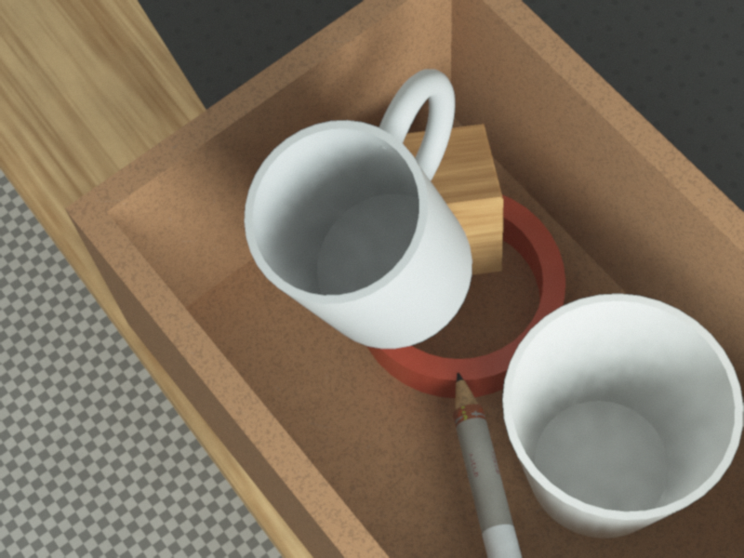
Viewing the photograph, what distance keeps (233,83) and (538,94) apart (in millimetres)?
185

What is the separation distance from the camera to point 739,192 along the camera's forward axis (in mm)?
672

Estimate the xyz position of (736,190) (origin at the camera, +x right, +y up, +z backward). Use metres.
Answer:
(0.175, 0.043, -0.673)

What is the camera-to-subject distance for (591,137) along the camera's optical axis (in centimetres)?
57.7

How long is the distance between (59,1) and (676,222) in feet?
1.178

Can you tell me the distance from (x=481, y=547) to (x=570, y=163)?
0.561ft

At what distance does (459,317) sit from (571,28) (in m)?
0.171

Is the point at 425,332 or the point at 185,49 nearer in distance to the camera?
the point at 425,332

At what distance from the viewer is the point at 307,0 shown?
73.0 cm

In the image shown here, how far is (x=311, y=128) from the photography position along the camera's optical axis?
1.651 feet

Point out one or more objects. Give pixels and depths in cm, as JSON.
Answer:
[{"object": "cup", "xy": [620, 413], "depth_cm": 62.3}]

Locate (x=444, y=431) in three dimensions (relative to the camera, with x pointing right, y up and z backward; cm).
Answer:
(3.2, -6.8, -62.8)

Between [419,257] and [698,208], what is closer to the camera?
[419,257]

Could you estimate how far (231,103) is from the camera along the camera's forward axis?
566mm

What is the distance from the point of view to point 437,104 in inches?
21.28

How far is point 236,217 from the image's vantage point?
24.60 inches

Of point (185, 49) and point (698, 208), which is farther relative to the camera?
point (185, 49)

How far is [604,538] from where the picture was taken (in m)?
0.604
